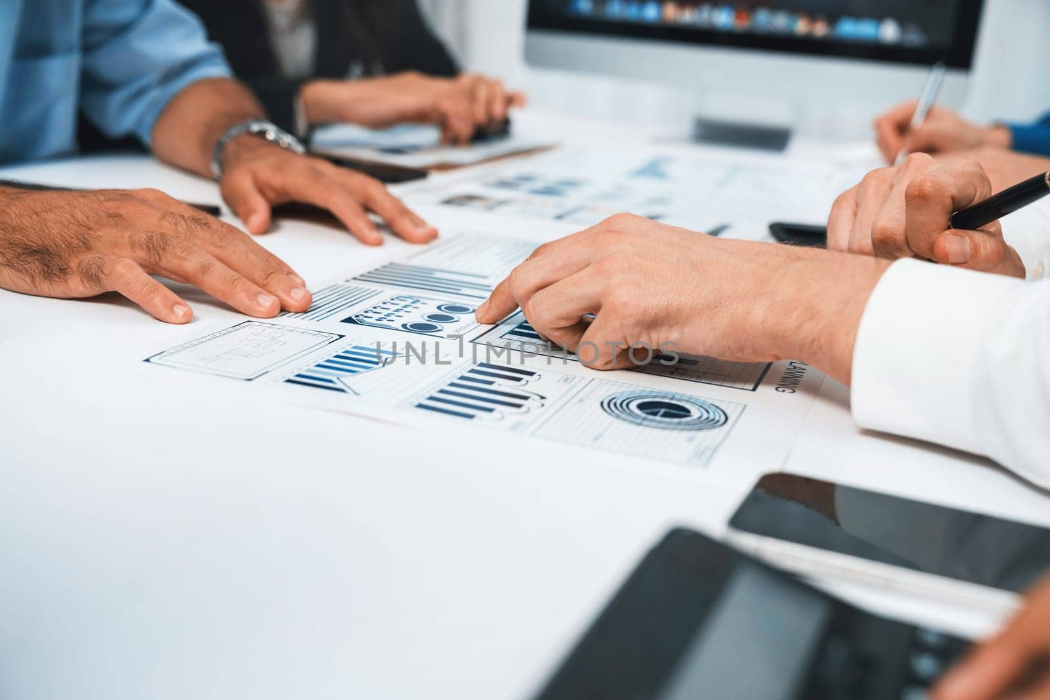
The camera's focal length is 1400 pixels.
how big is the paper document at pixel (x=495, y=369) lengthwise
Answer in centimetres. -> 34.0
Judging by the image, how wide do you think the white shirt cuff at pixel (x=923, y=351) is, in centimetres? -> 6.1
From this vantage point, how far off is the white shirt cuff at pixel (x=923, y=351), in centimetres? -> 69.0
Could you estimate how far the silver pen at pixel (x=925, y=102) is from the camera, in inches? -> 52.9
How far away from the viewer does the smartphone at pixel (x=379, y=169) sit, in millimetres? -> 1158
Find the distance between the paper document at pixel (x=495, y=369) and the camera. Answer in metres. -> 0.745
